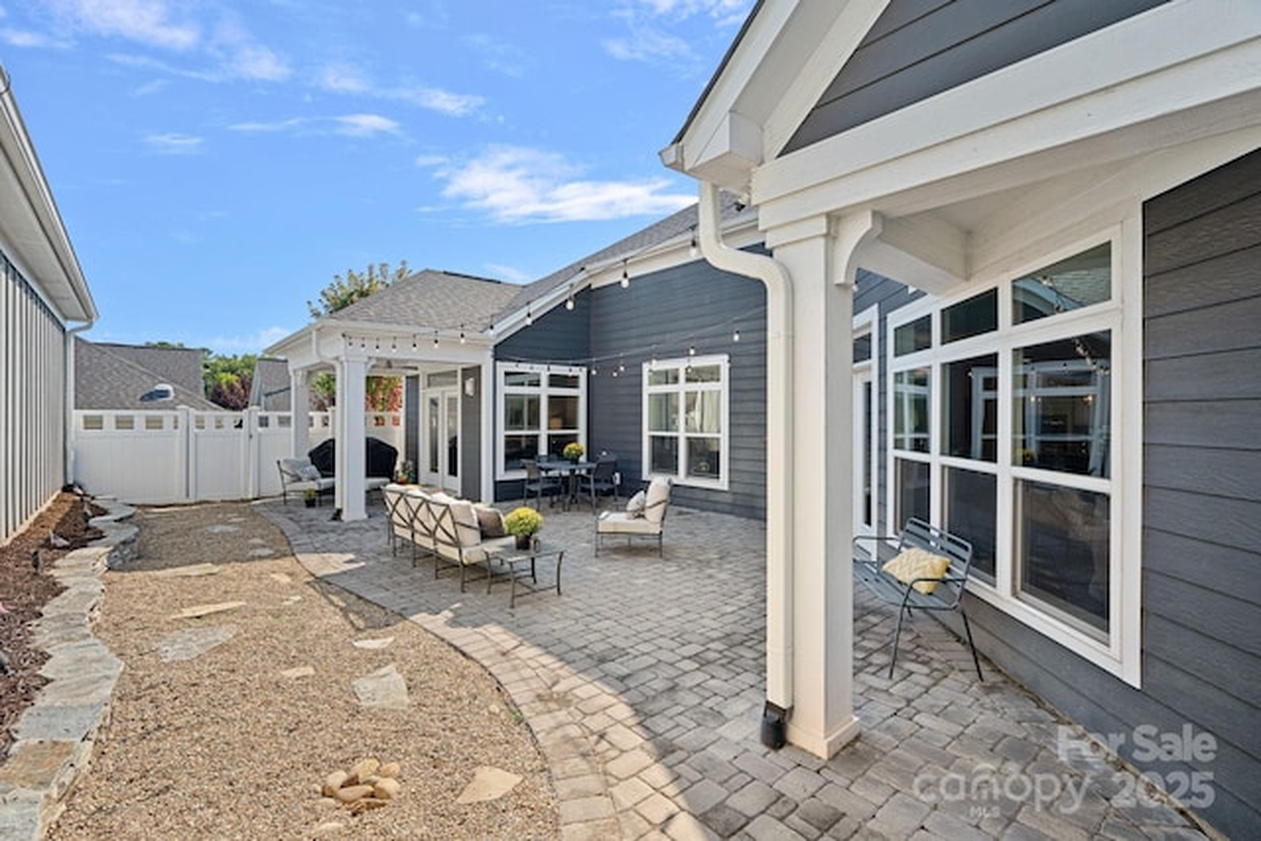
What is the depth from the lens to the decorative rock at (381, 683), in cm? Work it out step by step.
Edge pixels: (353, 686), (407, 686)
Real size across the view ≈ 32.1 cm
Apparent size = 407 − 353 = 54 px
Focal length ≈ 560 px
Distance = focal length × real size / apparent size = 560 × 32.1 / 54 = 332.9 cm
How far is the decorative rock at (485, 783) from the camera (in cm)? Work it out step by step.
Edge pixels: (463, 790), (522, 780)
Real size across the view ≈ 25.8 cm
Apparent size = √((522 − 463)² + (790 − 780)²) = 60 px
Distance = focal length × real size / apparent size = 560 × 25.8 / 60 = 240.8 cm
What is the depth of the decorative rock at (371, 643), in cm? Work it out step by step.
Edge pixels: (353, 645), (393, 641)
Real size across the view ≈ 28.9 cm
Apparent size = √((393 − 353)² + (645 − 641)²) = 40 px
Distance = focal length × real size / apparent size = 560 × 28.9 / 40 = 404.6 cm
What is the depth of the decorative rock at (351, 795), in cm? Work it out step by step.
Edge pixels: (334, 796), (372, 791)
Real size across the view ≈ 16.3 cm
Apparent size = √((372 − 334)² + (796 − 791)²) = 38 px
Distance = focal length × real size / apparent size = 560 × 16.3 / 38 = 240.2 cm
